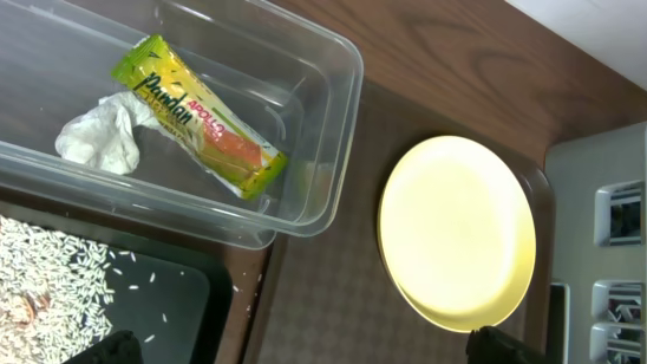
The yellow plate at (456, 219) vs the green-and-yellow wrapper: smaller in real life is the green-and-yellow wrapper.
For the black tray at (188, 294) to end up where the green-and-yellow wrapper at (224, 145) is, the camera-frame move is 2.6 centimeters to the right, 11.3 centimeters up and 0.9 centimeters forward.
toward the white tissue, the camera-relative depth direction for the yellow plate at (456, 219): closer
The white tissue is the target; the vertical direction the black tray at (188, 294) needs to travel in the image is up.
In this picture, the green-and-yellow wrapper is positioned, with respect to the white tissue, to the right.
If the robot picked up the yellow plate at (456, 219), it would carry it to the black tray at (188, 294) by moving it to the left in the frame.
